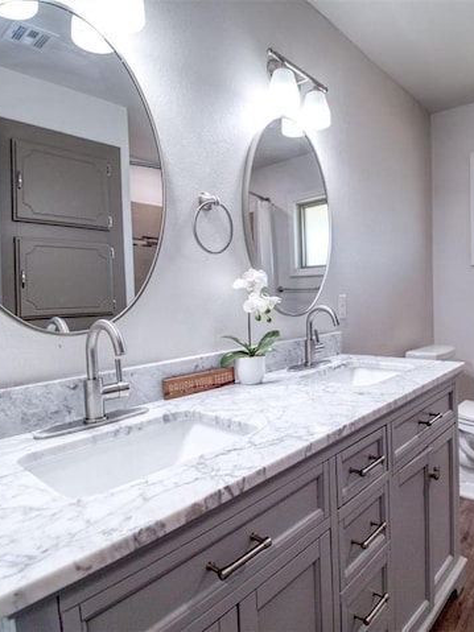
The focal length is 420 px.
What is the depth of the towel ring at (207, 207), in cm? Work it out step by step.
Endpoints: (212, 194), (213, 255)
Real size ≈ 19.7 cm
Size in pixels = √((213 - 212)² + (255 - 194)²) = 61 px
Depth = focal length × real size / size in pixels = 420 × 19.7 / 61 = 135.6 cm
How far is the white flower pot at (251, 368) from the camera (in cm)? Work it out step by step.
Endpoints: (234, 370), (265, 370)
Real size ≈ 10.0 cm
Size in pixels = 265 - 234 = 31 px
Depth = focal length × real size / size in pixels = 420 × 10.0 / 31 = 135.5 cm
